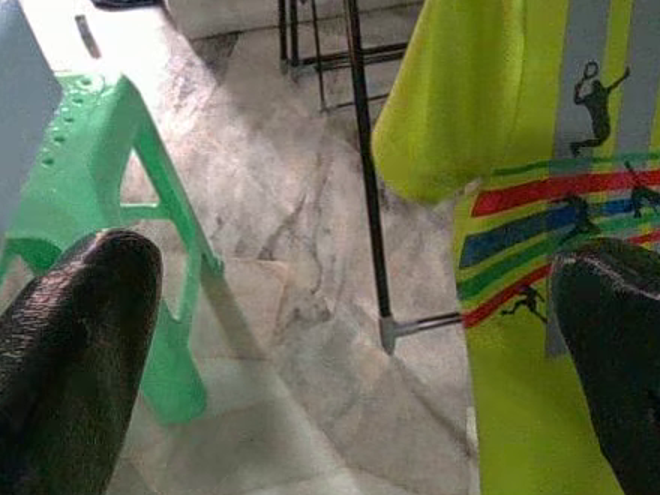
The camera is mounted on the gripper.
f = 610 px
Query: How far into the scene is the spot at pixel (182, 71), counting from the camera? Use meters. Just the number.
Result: 1.31
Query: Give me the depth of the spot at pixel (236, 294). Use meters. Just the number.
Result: 0.91
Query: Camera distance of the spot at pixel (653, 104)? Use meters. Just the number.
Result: 0.31
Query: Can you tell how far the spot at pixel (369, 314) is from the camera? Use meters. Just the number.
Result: 0.87
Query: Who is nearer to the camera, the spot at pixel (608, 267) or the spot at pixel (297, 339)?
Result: spot at pixel (608, 267)
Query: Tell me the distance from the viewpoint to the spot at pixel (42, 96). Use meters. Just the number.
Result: 0.20
